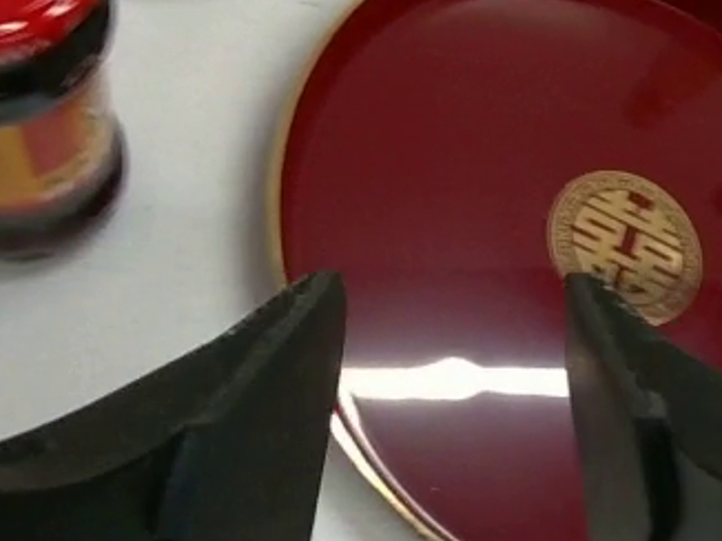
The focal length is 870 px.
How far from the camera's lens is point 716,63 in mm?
402

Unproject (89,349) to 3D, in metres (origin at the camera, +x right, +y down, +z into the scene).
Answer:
(-0.089, 0.025, 0.303)

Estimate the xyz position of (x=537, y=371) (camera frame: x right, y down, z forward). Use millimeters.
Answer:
(67, 38, 328)

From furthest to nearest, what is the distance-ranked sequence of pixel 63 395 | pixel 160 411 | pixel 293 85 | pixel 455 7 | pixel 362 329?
1. pixel 455 7
2. pixel 293 85
3. pixel 362 329
4. pixel 63 395
5. pixel 160 411

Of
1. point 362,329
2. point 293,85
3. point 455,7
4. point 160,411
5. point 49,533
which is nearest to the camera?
point 49,533

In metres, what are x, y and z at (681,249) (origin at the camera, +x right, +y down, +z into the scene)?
(0.138, -0.009, 0.360)

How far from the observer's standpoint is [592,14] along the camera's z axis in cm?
39.5

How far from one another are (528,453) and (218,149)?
6.39 inches

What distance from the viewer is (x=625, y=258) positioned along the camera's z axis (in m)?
0.353

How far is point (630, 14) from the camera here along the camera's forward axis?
40.1 cm

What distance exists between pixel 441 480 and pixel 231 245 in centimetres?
11.3

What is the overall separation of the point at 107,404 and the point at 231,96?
0.870 feet

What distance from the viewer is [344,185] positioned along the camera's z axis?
33.9 centimetres

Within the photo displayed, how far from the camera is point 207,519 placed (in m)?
0.092

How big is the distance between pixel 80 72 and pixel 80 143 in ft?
0.132

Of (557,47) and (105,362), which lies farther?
(557,47)

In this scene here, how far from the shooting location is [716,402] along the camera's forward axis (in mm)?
85

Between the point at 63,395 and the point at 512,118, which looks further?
the point at 512,118

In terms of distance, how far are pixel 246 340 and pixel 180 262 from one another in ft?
0.695

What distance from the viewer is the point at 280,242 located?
0.991 feet

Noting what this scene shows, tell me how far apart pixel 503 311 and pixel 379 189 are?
68 mm

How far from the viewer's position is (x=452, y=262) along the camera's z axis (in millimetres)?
336

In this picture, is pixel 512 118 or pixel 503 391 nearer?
pixel 503 391
